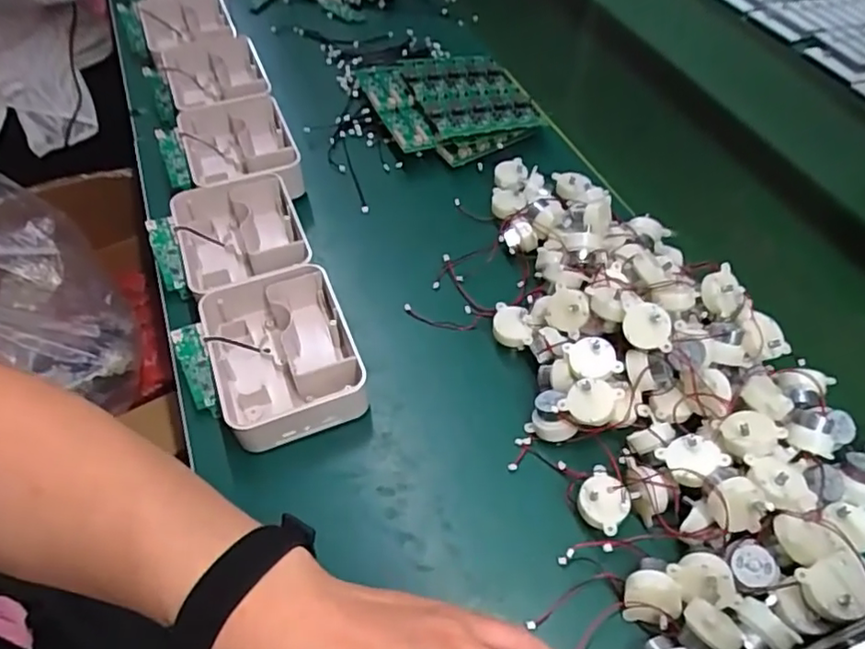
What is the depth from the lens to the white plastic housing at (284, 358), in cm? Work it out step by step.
Edge pixels: (255, 276), (308, 436)
Actual size across the line of sight ≈ 12.8 cm
Apparent size = √((308 - 255)² + (436 - 276)²) = 169 px
Focal length ≈ 610 px
Depth = focal length × actual size / apparent size = 610 × 12.8 / 169 = 46.2 cm
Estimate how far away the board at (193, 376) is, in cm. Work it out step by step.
Edge pixels: (188, 325), (214, 417)
Actual size across the line of sight ≈ 7.1 cm
Apparent size = √((214 - 188)² + (417 - 325)²) = 96 px
Depth = focal length × actual size / apparent size = 610 × 7.1 / 96 = 45.1 cm
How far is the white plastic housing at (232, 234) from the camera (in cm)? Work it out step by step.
Edge pixels: (179, 247), (295, 210)
Actual size across the line of sight ≈ 10.8 cm
Apparent size = √((295 - 179)² + (247 - 210)²) = 122 px
Depth = focal length × actual size / apparent size = 610 × 10.8 / 122 = 54.0 cm
